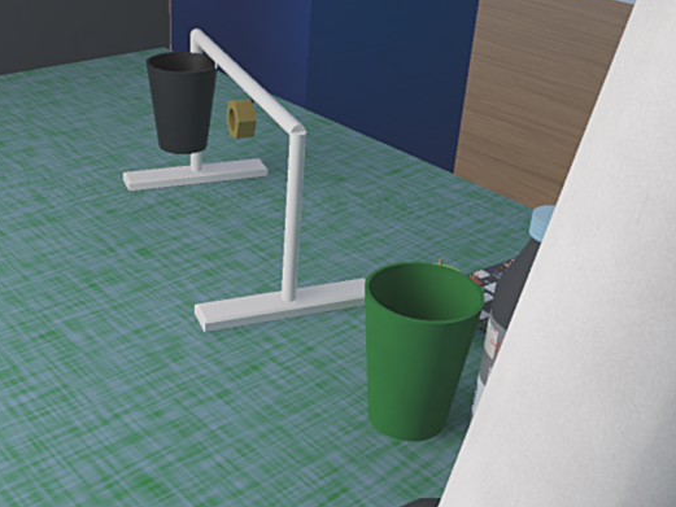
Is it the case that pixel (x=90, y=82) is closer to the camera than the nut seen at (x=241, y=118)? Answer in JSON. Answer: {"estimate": false}
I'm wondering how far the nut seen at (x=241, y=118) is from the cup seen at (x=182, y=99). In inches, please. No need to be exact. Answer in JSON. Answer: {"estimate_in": 5}
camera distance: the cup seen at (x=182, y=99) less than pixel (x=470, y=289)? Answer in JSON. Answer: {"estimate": false}
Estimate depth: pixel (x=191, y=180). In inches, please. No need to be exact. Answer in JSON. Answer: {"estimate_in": 39}
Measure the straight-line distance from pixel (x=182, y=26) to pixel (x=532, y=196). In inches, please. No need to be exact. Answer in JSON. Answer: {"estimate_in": 53}
